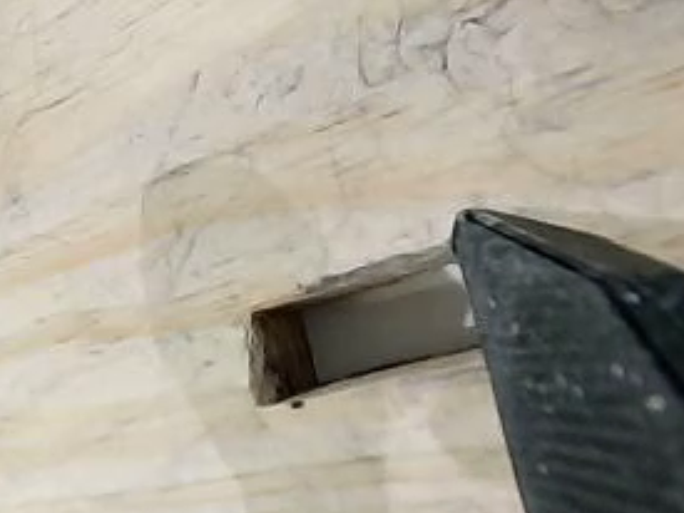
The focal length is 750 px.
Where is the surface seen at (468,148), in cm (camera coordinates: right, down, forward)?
(1.7, -1.5, 10.9)

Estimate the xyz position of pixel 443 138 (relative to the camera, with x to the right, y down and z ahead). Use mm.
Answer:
(14, -17, 111)

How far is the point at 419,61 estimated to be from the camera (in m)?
0.114

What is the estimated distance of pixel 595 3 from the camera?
0.106m

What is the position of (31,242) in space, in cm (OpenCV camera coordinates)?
(-6.2, -0.2, 14.2)

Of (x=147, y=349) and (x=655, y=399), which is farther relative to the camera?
(x=147, y=349)

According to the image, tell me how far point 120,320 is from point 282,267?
3.3cm

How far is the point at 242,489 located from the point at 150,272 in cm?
3.9

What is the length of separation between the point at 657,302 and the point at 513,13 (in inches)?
2.16

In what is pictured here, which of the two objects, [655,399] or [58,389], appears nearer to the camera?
[655,399]

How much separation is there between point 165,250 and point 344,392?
4.0 centimetres

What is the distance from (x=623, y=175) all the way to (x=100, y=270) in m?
0.086

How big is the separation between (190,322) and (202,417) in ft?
0.050

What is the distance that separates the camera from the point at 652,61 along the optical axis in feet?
0.334

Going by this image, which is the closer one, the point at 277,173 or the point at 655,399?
the point at 655,399

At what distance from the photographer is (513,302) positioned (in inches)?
3.35

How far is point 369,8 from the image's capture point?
11.9 cm

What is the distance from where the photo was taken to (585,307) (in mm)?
73

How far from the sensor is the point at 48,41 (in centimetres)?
15.1

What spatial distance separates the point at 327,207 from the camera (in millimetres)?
117

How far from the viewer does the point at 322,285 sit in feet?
0.380
